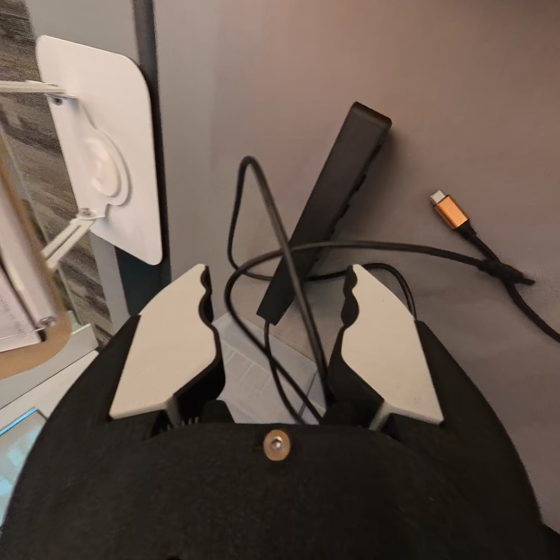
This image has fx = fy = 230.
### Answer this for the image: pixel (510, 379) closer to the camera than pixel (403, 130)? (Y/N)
N

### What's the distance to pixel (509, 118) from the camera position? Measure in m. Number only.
0.130

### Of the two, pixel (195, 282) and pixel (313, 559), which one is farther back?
pixel (195, 282)

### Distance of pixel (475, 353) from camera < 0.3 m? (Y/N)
Y

